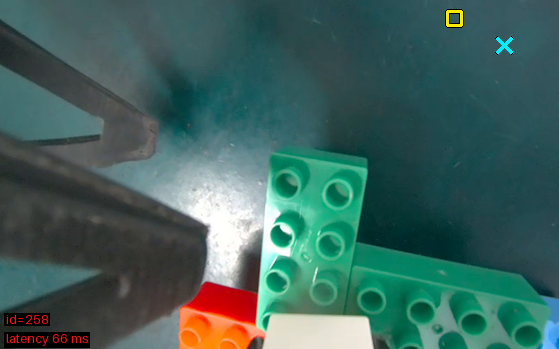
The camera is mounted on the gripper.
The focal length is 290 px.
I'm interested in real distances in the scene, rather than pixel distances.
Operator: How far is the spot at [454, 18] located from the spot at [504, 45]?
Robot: Between the spot at [454, 18] and the spot at [504, 45], the distance is 2.4 cm.
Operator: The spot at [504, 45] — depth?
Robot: The range from the camera to the spot at [504, 45] is 11.7 cm.
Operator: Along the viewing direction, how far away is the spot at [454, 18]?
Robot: The distance from the camera to the spot at [454, 18] is 12.0 cm.
